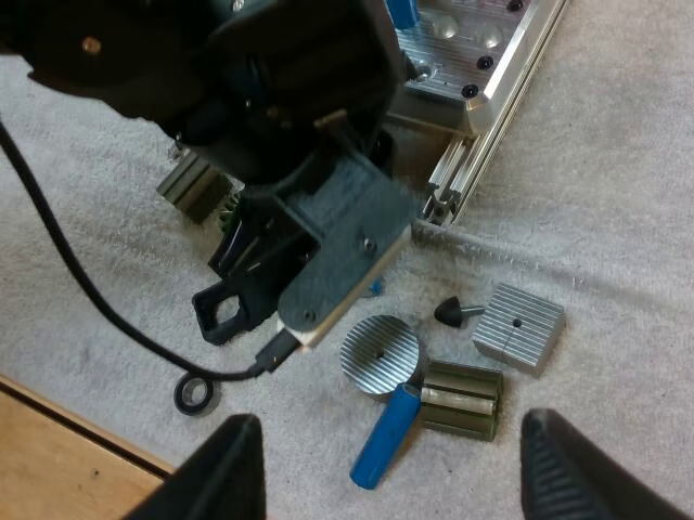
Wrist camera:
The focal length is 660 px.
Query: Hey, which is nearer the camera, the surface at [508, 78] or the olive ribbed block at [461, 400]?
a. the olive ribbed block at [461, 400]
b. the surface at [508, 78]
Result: a
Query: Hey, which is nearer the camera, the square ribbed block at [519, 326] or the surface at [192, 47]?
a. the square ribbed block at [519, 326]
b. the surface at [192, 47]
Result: b
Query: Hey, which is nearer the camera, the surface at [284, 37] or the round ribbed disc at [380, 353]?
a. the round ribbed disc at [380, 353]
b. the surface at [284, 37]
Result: b
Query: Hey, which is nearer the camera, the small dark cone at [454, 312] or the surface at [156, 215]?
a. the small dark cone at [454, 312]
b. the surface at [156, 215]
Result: a
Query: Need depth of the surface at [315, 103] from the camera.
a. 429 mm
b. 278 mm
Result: b
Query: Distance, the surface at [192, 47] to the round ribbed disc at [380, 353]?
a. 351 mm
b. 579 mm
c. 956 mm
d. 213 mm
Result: d
